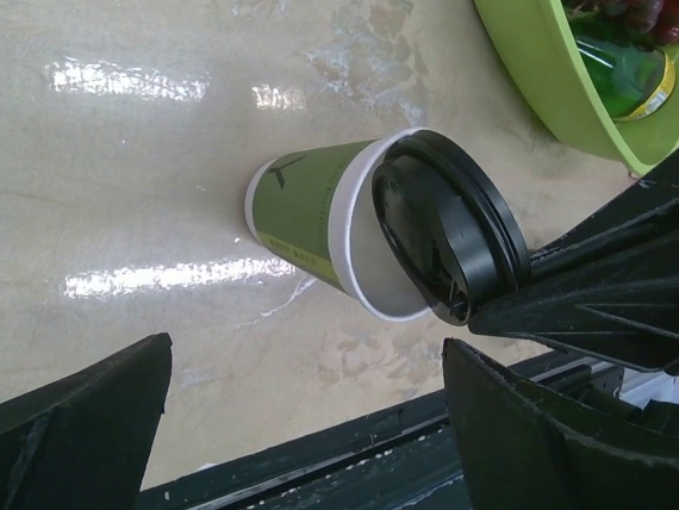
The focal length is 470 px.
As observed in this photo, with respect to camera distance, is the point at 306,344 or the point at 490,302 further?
the point at 306,344

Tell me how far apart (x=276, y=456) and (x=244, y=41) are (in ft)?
0.928

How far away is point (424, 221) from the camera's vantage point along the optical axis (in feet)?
0.577

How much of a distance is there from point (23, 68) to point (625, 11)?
1.282ft

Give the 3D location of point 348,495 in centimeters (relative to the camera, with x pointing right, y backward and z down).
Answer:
(0.7, -38.4, 20.2)

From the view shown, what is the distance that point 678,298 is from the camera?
0.518 ft

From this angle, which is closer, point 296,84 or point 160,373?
point 160,373

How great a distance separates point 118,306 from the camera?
0.255 m

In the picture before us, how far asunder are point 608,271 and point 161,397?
151 millimetres

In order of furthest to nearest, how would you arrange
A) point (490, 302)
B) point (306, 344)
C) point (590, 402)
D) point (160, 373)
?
point (590, 402) → point (306, 344) → point (490, 302) → point (160, 373)

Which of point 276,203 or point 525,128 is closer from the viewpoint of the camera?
point 276,203

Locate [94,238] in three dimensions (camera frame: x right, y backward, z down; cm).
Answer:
(-12.9, -24.1, -0.8)

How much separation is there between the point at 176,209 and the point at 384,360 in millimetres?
208

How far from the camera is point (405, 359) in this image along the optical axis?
0.395 meters

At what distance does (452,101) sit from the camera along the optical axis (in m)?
0.362

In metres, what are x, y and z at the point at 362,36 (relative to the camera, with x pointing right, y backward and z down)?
(0.015, -0.307, -0.143)

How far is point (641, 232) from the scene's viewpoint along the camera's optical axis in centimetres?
17.3

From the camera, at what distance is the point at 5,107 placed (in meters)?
0.210

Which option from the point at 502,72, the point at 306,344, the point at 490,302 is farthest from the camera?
the point at 502,72

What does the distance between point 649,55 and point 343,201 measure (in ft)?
1.162

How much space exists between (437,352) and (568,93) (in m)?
0.232

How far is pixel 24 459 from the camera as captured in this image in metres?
0.074

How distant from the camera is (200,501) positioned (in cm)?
31.2
